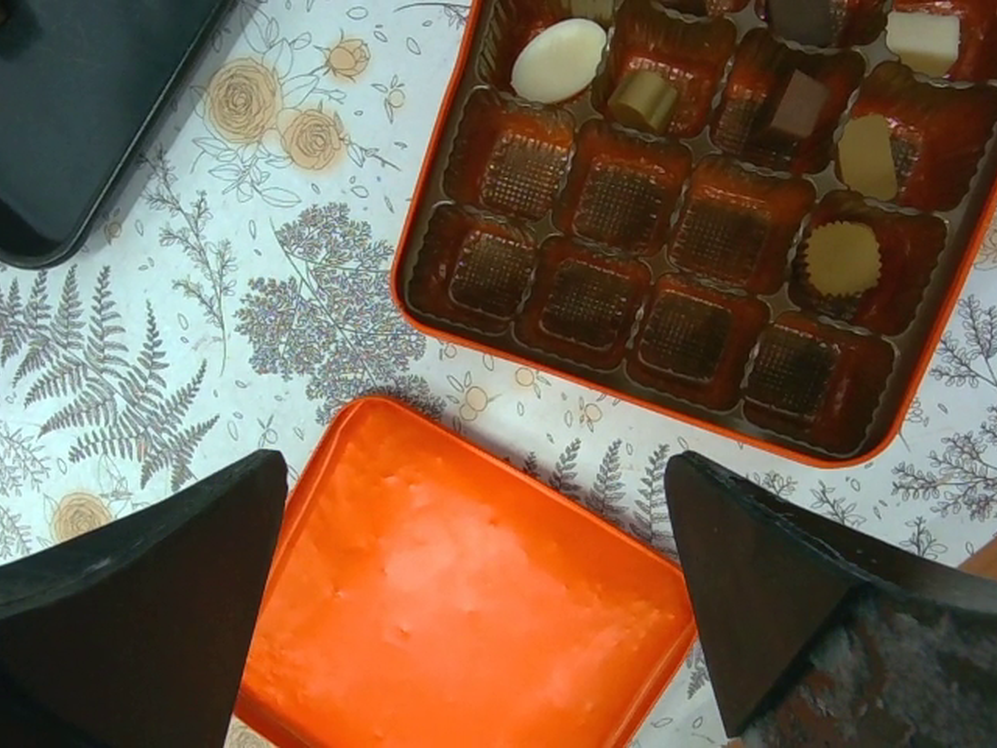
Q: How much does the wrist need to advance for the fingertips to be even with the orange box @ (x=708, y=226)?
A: Approx. 143 millimeters.
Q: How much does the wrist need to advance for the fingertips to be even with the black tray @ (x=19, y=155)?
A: Approx. 228 millimeters.
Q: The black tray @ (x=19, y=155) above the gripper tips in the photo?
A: Yes.
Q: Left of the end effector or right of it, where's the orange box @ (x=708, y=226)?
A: Right, that's it.
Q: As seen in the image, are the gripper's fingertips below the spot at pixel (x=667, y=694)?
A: No.
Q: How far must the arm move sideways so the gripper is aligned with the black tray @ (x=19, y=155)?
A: Looks like 236 millimeters to the left.
